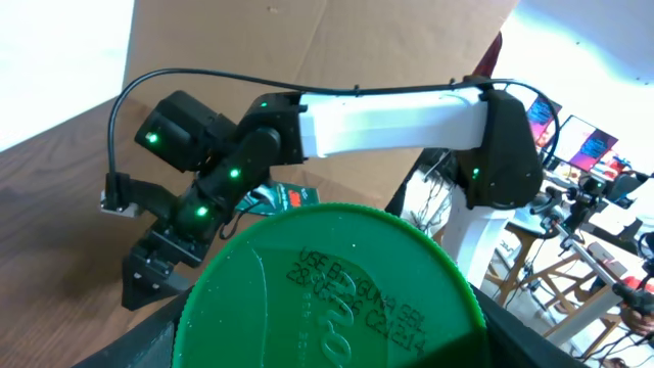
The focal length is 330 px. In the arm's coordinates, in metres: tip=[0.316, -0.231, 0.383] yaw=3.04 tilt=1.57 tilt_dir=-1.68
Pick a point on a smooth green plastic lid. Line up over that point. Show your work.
Smooth green plastic lid: at (327, 296)
Going straight down, the gripper lands at: (326, 301)
Offset right in the image ≈ -0.003 m
Offset up in the image ≈ -0.015 m
Image right, in the arm's axes = (cos(yaw), sin(yaw)) = (cos(3.04), sin(3.04)) = (-0.995, 0.101)
Image up, in the arm's axes = (-sin(yaw), cos(yaw)) = (-0.101, -0.995)
Move = offset right × image right + offset up × image up = -0.003 × (-0.995, 0.101) + (-0.015) × (-0.101, -0.995) = (0.005, 0.015) m
Goal = tip + move = (0.316, -0.231) + (0.005, 0.015) = (0.321, -0.216) m
Length of the move = √(0.005² + 0.015²) = 0.016 m
Lined up before the move (within 0.02 m)? 0.016 < 0.02, so yes
